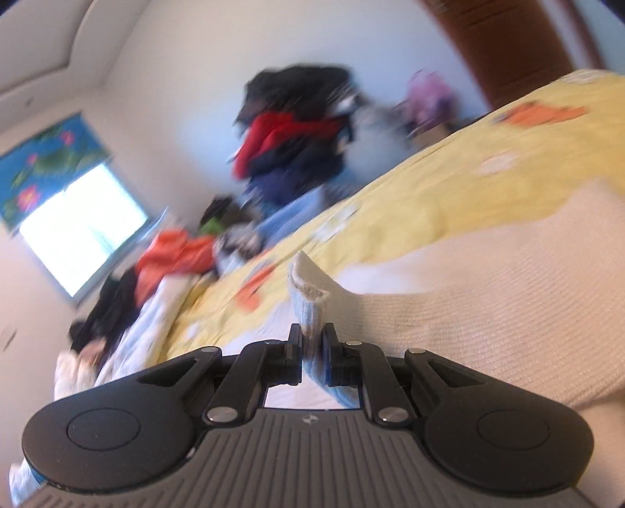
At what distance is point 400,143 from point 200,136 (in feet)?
5.723

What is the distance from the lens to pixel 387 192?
0.415 m

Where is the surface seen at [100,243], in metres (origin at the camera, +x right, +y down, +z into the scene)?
(-1.708, -0.150, 1.935)

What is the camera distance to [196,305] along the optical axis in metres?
0.644

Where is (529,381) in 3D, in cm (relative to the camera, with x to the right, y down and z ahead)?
(11.6, 6.3, 11.1)

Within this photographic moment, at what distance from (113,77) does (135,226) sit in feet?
5.562

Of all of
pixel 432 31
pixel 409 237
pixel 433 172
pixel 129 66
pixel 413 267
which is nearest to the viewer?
pixel 413 267

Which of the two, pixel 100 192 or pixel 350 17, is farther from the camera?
pixel 100 192

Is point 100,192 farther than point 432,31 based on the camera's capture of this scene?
Yes

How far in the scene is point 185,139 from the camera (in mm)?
2353

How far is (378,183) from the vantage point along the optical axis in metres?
0.472

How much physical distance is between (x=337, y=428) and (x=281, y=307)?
30.5 cm

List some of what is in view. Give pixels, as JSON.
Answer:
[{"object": "sleeve cuff", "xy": [309, 297]}]

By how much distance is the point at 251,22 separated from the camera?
1.590 m

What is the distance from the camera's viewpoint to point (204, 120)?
7.194ft

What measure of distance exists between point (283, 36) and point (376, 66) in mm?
711

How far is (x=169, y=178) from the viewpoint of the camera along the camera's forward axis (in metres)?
2.592

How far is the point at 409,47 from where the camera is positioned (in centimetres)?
147.8
